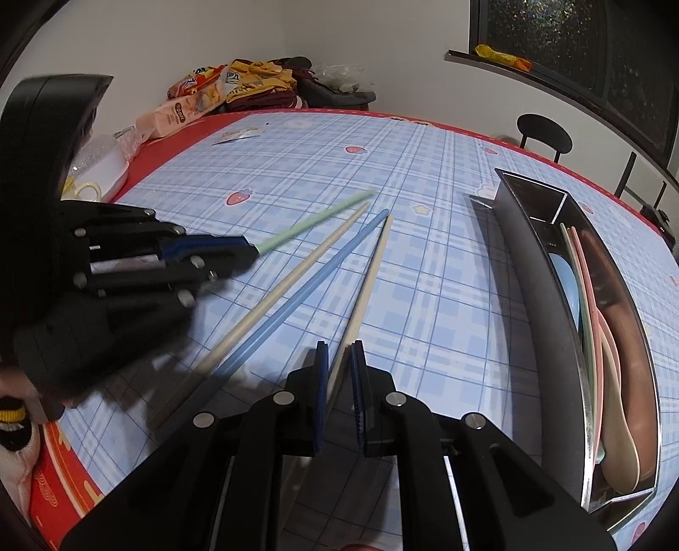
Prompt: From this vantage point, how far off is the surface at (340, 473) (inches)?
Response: Approx. 3.7 inches.

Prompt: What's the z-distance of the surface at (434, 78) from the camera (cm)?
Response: Approx. 80.7 centimeters.

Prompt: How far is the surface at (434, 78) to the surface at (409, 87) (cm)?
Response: Approx. 12.2 centimeters.

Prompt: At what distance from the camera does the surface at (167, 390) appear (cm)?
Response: Approx. 11.6 centimeters.

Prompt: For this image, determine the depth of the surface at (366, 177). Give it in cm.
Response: Approx. 25.1 centimeters.

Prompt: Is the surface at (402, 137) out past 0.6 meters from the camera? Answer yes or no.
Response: No.

